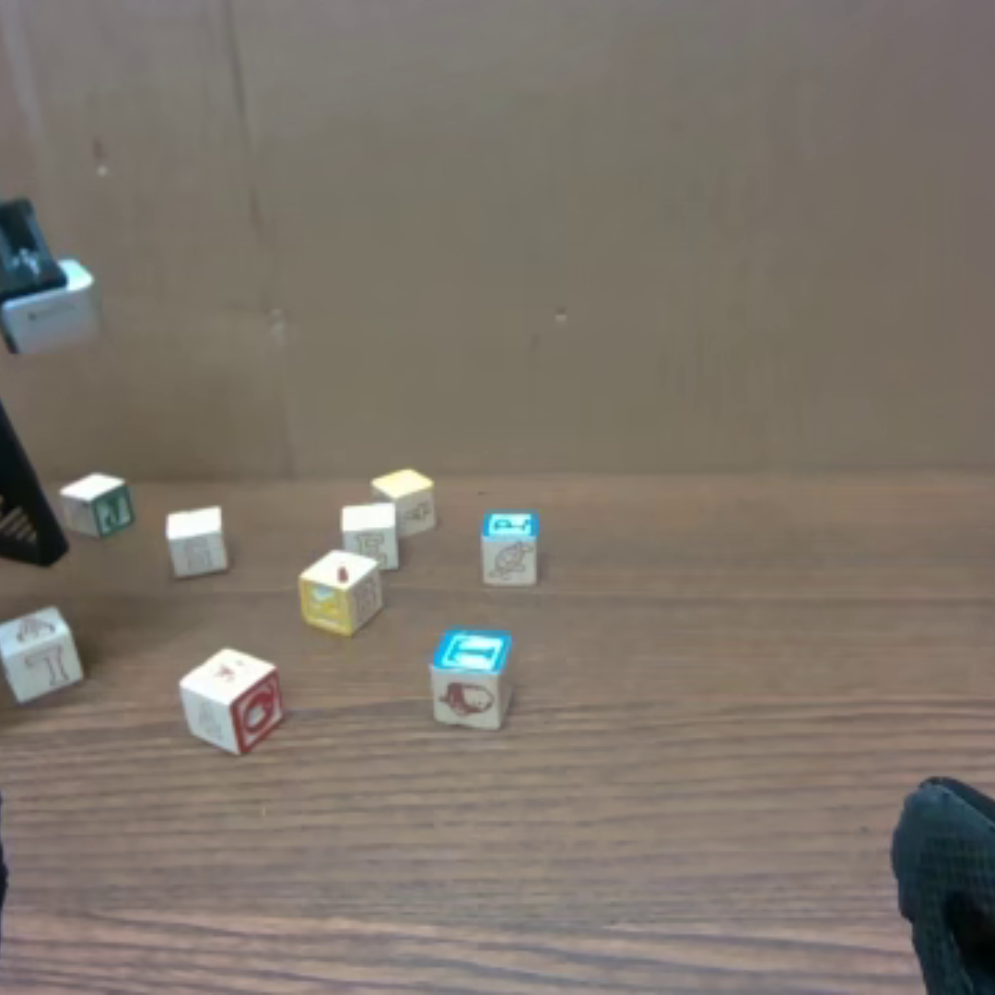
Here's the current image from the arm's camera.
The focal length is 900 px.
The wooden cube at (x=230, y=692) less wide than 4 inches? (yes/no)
Yes

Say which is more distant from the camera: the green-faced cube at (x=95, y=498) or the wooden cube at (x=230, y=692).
green-faced cube

